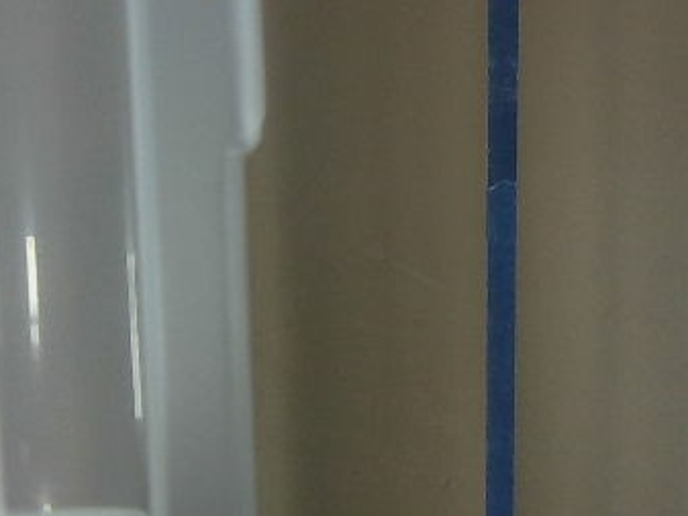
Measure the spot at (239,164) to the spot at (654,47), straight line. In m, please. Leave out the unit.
0.144
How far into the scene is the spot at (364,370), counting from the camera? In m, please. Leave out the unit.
0.330
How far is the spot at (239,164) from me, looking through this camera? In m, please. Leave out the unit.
0.318
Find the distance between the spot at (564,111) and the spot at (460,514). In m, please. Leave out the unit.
0.146
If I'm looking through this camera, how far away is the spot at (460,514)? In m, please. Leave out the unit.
0.338
